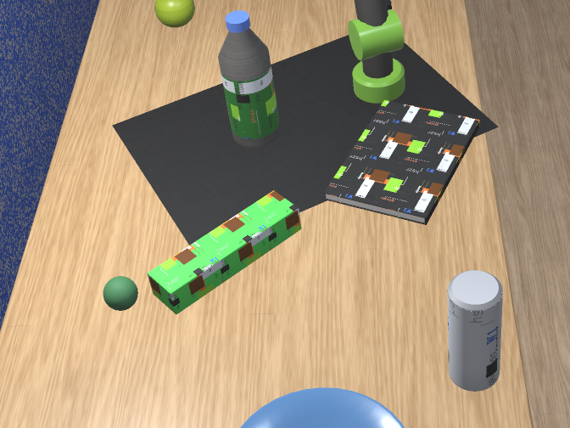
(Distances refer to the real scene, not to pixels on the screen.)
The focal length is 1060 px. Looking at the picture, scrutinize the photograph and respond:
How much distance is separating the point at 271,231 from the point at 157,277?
0.481ft

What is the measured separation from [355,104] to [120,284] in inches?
17.68

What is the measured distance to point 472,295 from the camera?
101.6 cm

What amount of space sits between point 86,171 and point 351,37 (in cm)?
40.0

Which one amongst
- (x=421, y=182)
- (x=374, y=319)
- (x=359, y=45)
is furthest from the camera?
(x=359, y=45)

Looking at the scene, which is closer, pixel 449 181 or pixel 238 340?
pixel 238 340

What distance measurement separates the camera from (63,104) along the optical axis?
6.114ft

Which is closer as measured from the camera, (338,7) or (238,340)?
(238,340)

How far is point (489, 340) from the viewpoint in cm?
104.1

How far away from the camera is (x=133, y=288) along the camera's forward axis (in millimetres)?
1221

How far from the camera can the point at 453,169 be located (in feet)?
4.38

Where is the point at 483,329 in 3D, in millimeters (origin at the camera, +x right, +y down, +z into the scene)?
(193, 112, 1026)

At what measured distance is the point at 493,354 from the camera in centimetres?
106.0

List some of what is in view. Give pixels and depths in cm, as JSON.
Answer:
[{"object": "ball", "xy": [120, 293], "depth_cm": 121.1}, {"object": "bottle", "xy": [248, 84], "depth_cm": 135.6}, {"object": "box", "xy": [224, 251], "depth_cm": 123.6}, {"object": "can", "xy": [474, 329], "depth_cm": 102.6}]

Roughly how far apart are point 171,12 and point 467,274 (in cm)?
77.8

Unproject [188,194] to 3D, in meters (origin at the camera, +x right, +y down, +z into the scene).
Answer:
(-0.124, -0.025, 1.372)

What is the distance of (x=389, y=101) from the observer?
144.7 cm

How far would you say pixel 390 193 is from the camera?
1.31m
